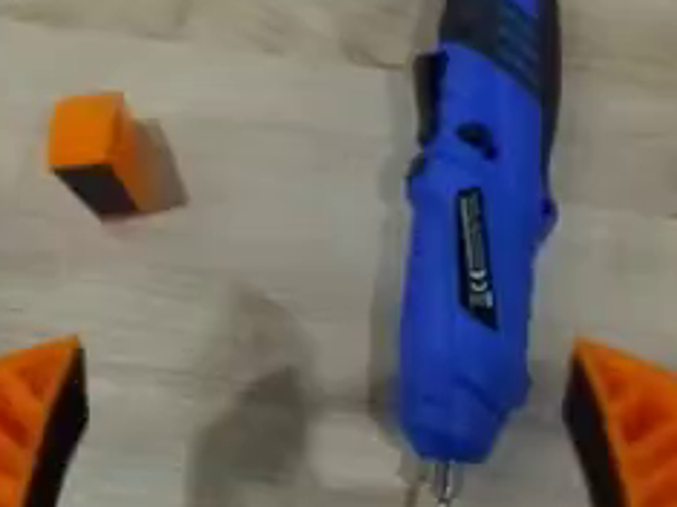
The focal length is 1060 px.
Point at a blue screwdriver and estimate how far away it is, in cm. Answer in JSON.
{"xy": [488, 79], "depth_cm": 38.9}
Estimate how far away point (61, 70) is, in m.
0.43
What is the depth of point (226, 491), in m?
0.41
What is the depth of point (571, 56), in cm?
43.0
